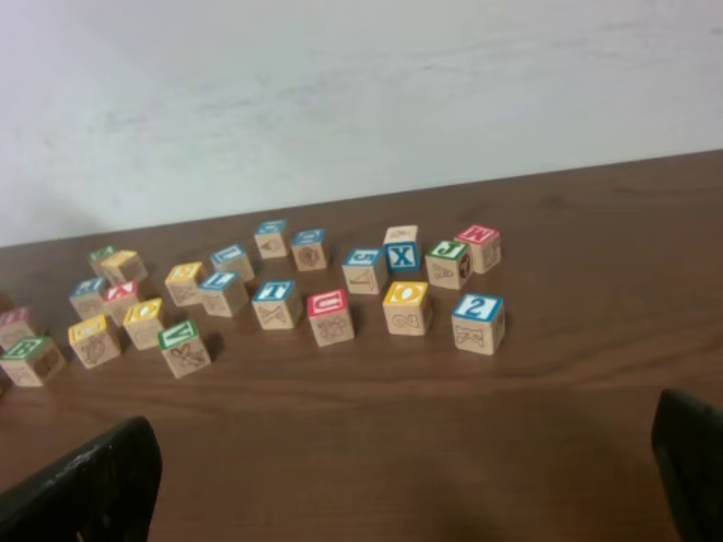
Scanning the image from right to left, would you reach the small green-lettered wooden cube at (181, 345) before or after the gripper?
after
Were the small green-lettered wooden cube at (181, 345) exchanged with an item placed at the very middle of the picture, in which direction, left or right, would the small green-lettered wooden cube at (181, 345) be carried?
right
